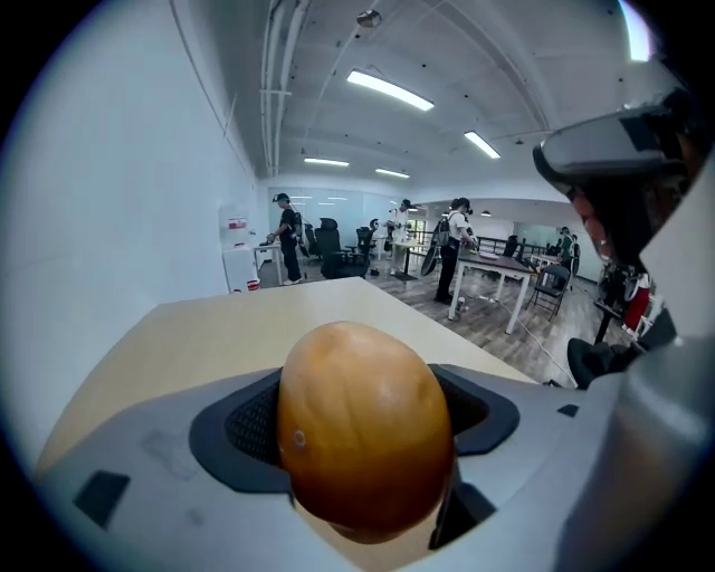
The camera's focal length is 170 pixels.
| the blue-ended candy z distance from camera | not visible |
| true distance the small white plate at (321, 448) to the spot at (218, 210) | no small white plate in this image |
